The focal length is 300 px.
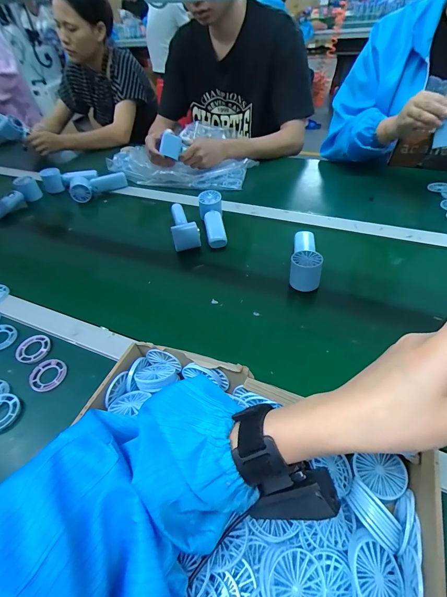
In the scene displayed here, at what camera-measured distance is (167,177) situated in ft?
2.79

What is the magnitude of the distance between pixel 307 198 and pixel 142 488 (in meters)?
1.04

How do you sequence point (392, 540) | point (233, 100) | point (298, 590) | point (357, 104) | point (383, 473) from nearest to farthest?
point (298, 590) < point (392, 540) < point (383, 473) < point (357, 104) < point (233, 100)

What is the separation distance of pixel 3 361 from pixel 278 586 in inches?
18.32

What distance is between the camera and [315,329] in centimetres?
56.0

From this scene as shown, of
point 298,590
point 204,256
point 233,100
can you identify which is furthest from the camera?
point 233,100

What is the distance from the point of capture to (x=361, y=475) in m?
0.30

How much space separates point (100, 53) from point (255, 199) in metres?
0.77

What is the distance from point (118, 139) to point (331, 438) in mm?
1205

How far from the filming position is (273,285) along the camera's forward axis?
1.818 feet

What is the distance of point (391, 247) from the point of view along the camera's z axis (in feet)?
2.54

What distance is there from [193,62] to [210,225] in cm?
71.3

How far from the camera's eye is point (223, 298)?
0.53 meters

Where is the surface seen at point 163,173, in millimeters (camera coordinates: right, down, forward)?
(-168, -350, 831)

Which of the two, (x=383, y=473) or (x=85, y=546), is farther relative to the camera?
(x=383, y=473)

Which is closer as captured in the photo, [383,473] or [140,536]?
[140,536]

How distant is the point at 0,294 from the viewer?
0.54m

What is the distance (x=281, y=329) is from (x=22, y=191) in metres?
0.73

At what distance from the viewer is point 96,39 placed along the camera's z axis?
1021 mm

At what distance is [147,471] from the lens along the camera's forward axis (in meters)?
0.22

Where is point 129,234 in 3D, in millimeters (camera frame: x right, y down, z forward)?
(-423, -287, 1325)

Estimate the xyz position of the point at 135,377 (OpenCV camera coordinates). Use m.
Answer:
(-0.108, 0.096, 0.361)

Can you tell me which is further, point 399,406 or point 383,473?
point 383,473
